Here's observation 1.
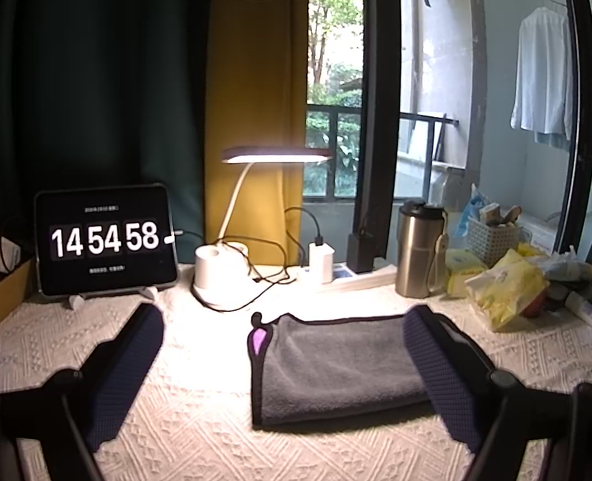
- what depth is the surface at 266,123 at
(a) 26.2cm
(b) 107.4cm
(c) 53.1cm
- (c)
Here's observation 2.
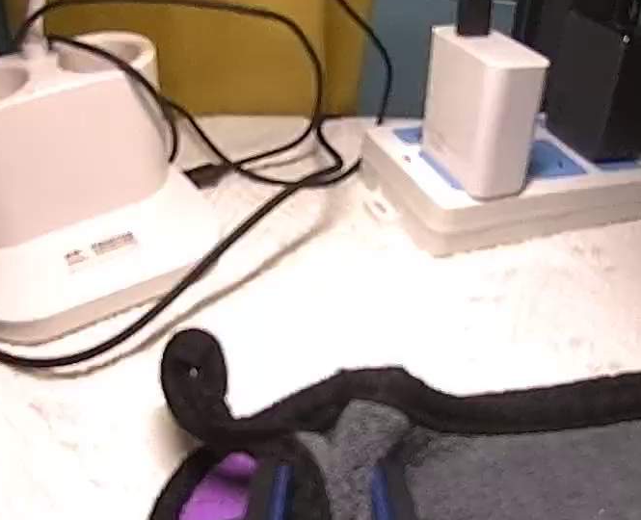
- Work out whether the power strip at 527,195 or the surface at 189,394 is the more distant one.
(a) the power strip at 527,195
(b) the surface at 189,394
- (a)
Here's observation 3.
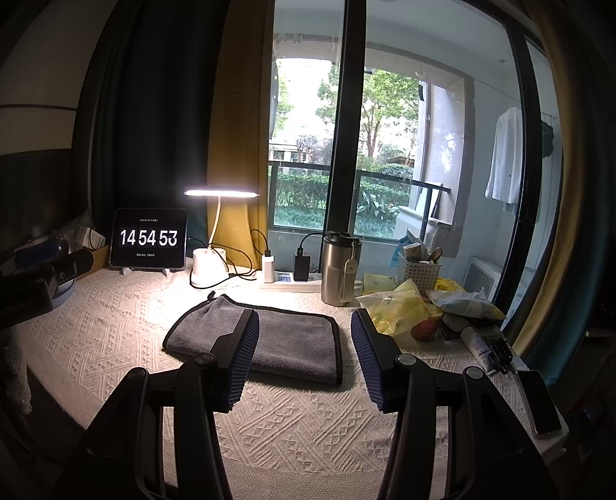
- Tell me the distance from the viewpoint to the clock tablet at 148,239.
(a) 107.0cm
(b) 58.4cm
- (b)
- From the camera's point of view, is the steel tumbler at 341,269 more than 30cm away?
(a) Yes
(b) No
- (a)
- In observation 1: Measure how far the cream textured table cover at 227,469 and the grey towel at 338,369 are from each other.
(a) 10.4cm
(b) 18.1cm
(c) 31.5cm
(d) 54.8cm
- (b)
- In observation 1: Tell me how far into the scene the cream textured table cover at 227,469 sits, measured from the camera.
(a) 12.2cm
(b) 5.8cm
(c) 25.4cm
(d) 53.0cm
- (c)
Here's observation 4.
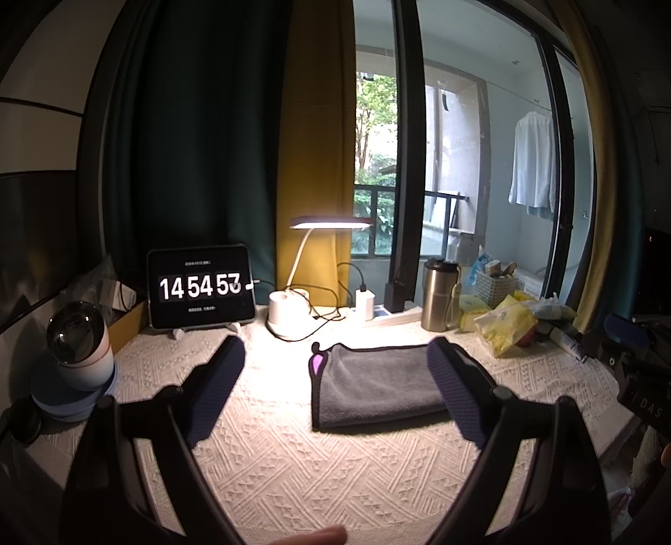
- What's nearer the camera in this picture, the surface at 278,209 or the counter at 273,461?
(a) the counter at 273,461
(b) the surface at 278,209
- (a)
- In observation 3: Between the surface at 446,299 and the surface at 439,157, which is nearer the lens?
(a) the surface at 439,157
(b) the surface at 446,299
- (b)
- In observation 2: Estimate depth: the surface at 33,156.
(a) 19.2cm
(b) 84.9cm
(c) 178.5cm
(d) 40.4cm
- (a)
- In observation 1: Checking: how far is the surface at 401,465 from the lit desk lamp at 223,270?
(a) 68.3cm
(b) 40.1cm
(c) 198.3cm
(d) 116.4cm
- (b)
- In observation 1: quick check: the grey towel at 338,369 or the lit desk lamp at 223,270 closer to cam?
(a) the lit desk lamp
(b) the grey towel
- (b)
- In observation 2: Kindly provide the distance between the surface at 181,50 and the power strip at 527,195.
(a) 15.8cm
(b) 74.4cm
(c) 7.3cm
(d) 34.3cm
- (a)
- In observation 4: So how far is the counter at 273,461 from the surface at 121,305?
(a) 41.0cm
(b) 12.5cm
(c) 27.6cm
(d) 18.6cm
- (a)
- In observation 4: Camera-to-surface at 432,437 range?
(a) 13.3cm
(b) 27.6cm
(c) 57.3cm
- (b)
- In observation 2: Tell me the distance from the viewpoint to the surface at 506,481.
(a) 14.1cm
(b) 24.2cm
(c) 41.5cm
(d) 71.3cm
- (a)
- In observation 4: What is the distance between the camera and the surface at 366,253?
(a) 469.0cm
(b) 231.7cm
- (b)
